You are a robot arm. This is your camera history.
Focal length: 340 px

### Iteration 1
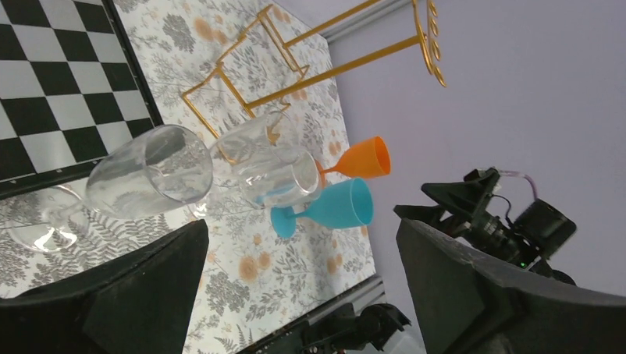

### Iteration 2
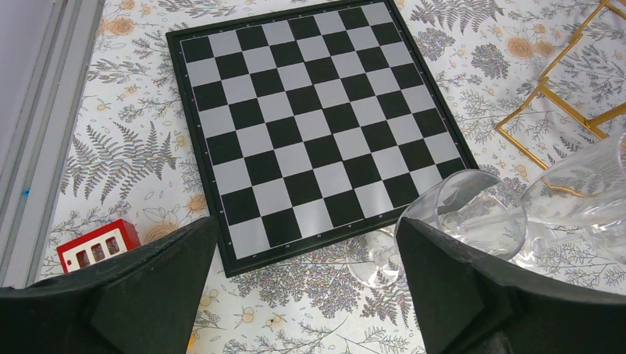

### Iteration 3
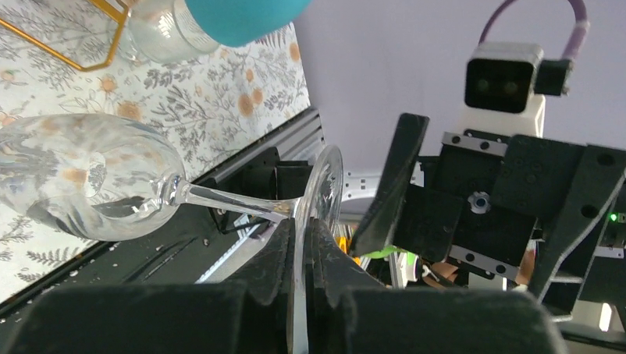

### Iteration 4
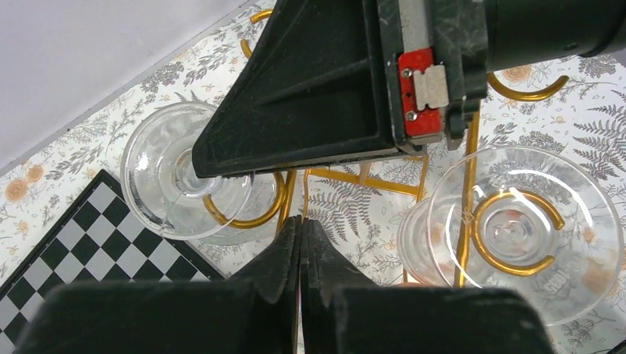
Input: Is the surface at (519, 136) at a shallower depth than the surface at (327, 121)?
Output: No
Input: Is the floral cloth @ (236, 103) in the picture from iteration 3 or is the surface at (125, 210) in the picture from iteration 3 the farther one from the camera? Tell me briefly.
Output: The floral cloth @ (236, 103) in the picture from iteration 3 is further away.
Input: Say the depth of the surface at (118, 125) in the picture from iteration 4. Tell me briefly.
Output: I'd estimate 0.556 metres.
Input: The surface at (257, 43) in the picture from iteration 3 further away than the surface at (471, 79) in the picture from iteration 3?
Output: Yes
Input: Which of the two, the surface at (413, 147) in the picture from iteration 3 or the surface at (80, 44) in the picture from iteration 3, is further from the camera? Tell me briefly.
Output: It would be the surface at (80, 44) in the picture from iteration 3.
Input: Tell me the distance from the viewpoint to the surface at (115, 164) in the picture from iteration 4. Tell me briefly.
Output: That's 0.539 metres.
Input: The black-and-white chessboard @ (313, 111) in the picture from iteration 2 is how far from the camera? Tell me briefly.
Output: Approximately 0.409 metres.
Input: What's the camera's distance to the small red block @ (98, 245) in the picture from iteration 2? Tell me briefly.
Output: Maybe 0.323 metres.
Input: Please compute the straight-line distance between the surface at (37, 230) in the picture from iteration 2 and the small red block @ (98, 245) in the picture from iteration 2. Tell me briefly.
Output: Somewhere around 0.103 metres.
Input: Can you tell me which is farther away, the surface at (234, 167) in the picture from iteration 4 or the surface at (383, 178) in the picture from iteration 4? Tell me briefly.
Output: The surface at (383, 178) in the picture from iteration 4, it's more distant.
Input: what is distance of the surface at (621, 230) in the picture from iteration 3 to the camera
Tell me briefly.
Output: Depth: 0.244 metres.
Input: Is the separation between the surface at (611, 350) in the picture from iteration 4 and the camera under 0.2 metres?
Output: No
